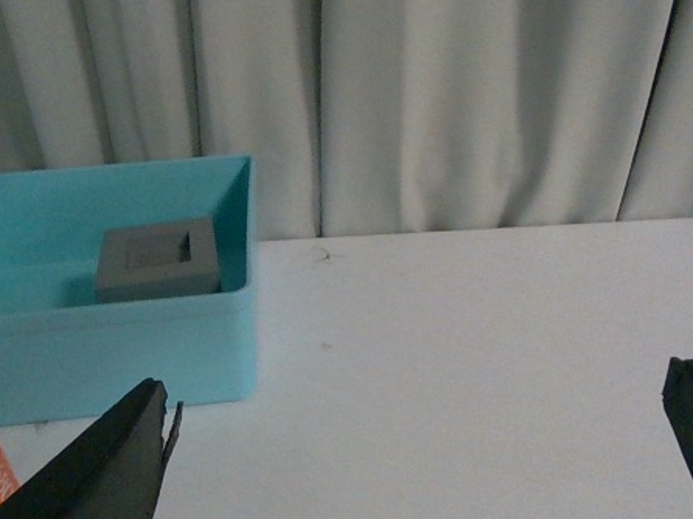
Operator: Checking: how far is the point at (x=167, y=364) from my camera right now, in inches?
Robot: 17.1 inches
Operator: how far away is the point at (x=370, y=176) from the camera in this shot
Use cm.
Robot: 61.6 centimetres
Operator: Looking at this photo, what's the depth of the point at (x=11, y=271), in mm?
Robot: 615 millimetres
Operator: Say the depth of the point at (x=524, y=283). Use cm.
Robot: 58.1 centimetres
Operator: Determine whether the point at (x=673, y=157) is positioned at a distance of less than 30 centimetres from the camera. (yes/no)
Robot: no
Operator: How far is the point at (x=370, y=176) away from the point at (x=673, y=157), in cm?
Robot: 30.8 centimetres
